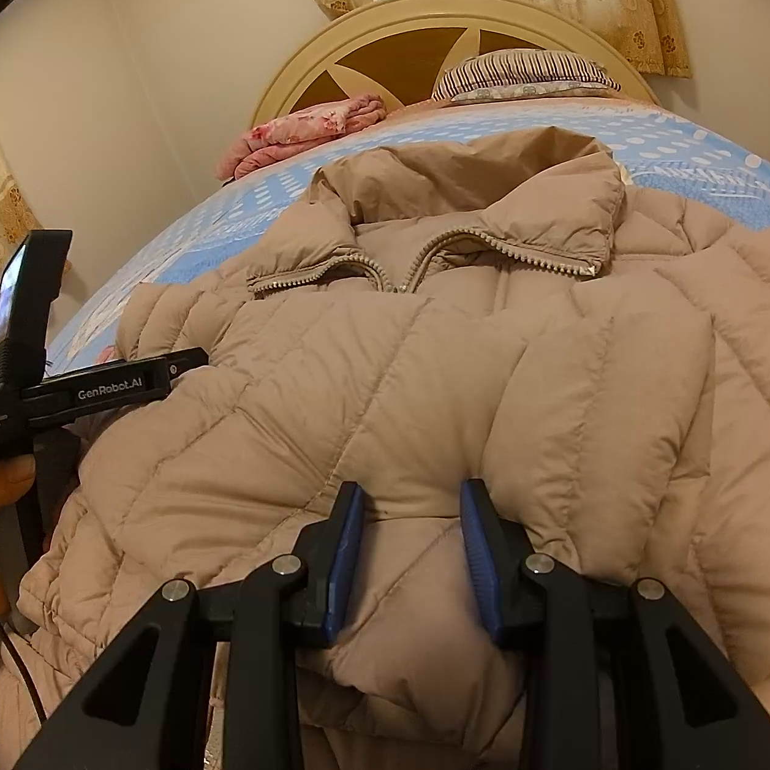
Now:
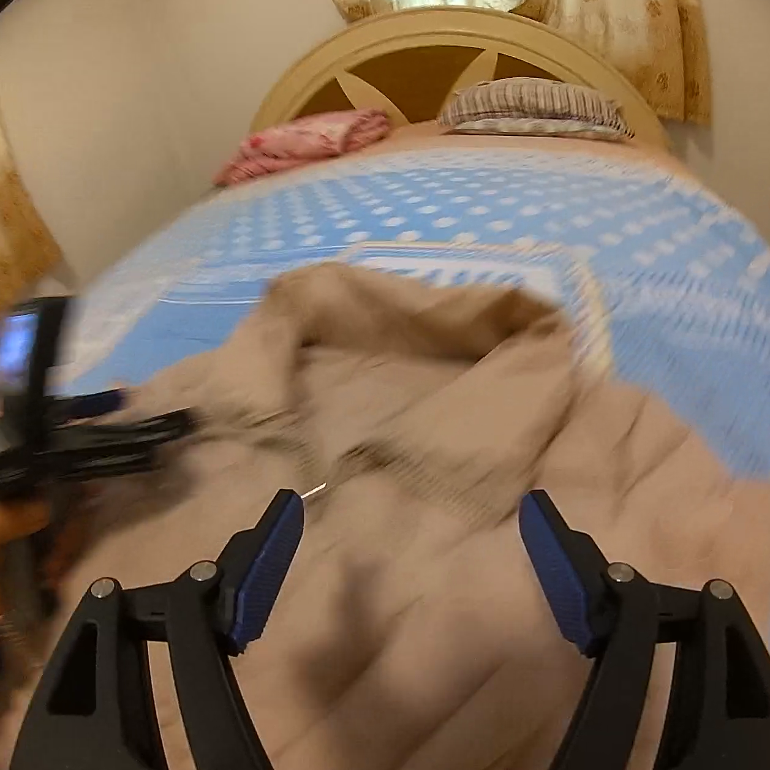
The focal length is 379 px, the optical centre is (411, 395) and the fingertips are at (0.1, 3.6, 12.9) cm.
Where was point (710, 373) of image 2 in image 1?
[734, 206]
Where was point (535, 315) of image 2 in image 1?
[572, 149]
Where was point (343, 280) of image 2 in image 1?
[386, 159]
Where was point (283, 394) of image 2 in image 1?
[345, 234]
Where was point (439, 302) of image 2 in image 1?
[484, 148]
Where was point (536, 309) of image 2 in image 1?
[574, 141]
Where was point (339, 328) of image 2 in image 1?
[384, 202]
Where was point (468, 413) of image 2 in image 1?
[537, 200]
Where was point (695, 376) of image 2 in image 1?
[721, 206]
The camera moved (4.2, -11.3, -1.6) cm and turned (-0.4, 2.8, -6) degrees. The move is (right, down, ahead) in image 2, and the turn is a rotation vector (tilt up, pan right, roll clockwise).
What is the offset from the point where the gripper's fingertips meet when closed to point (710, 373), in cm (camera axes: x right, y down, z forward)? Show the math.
Match in image 1: (734, 206)
Lens distortion: too large to triangulate
Depth ~ 23.5 cm
Right of the camera ~ 24.3 cm
Down from the camera ~ -1.8 cm
Offset = (right, down, depth) - fingertips = (24.3, -1.8, 23.5) - (0.1, 3.6, 12.9) = (24.2, -5.4, 10.6) cm
Would closing now pinch that exact spot? no
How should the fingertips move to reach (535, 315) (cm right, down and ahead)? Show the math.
Match in image 1: (572, 149)
Lens distortion: too large to triangulate
Depth ~ 22.2 cm
Right of the camera ~ 7.7 cm
Down from the camera ~ -5.0 cm
Offset = (right, down, depth) - fingertips = (7.7, -5.0, 22.2) - (0.1, 3.6, 12.9) = (7.6, -8.6, 9.3) cm
Would closing now pinch that exact spot? no
